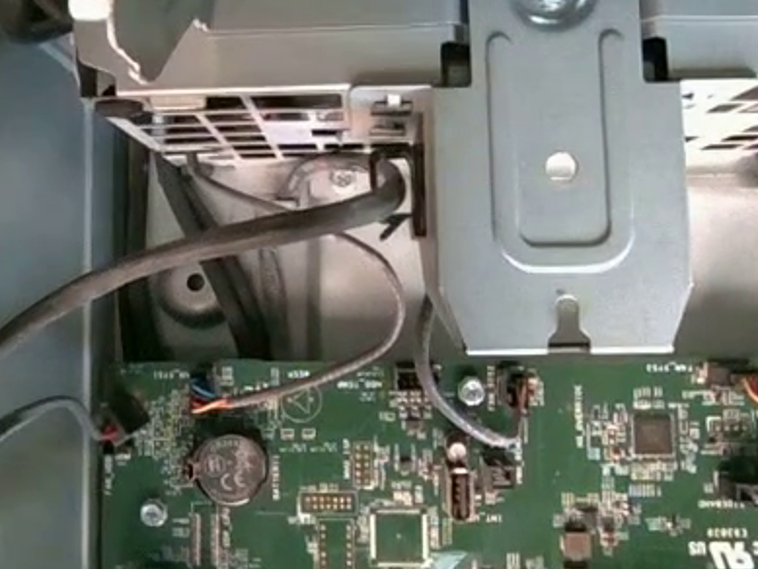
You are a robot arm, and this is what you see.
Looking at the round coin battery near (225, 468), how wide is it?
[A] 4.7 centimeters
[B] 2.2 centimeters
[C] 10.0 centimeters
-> [B] 2.2 centimeters
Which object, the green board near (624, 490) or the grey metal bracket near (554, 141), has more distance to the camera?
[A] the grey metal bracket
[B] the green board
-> [B] the green board
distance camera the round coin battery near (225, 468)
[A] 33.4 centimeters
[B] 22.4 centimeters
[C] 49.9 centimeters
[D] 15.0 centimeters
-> [B] 22.4 centimeters
